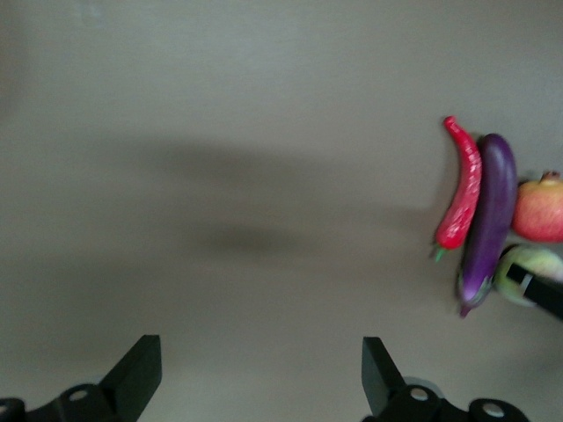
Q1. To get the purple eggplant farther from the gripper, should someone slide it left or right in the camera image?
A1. right

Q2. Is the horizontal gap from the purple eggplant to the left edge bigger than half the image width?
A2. yes

